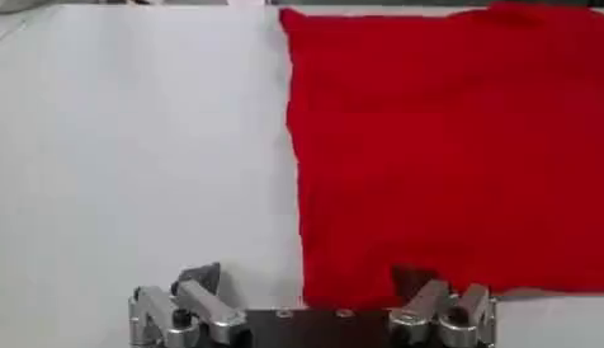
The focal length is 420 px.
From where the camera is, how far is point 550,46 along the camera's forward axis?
51.2cm

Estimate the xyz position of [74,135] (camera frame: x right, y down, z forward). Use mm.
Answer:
(-183, -31, 326)

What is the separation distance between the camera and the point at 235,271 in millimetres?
231

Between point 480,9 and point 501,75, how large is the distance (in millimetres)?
211

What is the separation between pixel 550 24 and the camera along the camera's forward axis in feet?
1.889

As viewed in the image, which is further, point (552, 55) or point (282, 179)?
point (552, 55)

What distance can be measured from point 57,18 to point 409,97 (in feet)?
1.533

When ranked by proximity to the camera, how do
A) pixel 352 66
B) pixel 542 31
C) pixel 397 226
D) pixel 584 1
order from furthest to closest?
pixel 584 1, pixel 542 31, pixel 352 66, pixel 397 226

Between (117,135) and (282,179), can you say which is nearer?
(282,179)

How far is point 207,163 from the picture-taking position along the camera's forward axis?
307 millimetres

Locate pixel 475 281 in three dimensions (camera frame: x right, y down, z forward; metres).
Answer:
(0.092, 0.057, 0.227)

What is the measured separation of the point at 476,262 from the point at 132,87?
332 mm

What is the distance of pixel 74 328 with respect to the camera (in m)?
0.198

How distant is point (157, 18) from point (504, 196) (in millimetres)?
477

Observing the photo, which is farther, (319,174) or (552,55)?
(552,55)

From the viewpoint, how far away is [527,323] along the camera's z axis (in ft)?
0.709

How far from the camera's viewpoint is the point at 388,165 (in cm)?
30.4

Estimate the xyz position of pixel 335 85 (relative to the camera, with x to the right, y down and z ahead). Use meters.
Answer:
(0.032, -0.085, 0.403)

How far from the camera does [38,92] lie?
380 mm

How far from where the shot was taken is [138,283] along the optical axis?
0.724 ft

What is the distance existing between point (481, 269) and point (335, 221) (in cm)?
8.5

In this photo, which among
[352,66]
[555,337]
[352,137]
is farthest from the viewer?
[352,66]
